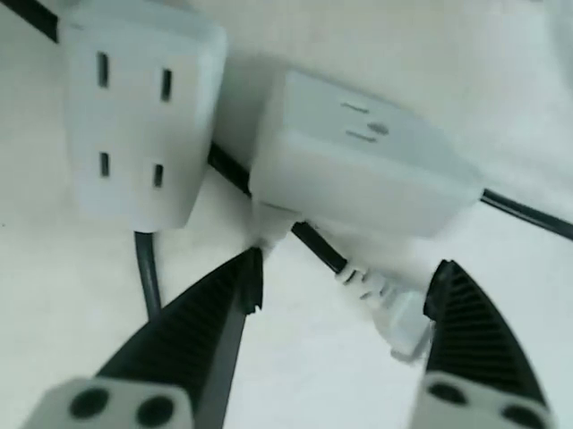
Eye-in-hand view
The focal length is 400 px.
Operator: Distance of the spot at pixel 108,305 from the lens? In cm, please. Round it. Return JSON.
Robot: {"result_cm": 13}
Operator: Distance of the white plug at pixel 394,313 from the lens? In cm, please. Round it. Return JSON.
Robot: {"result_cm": 13}
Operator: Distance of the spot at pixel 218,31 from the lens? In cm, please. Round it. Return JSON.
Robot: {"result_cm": 9}
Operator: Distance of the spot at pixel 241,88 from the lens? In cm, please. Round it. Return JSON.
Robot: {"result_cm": 10}
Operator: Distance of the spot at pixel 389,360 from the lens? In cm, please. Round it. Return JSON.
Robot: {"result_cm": 15}
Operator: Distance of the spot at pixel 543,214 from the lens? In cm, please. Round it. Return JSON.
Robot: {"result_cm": 12}
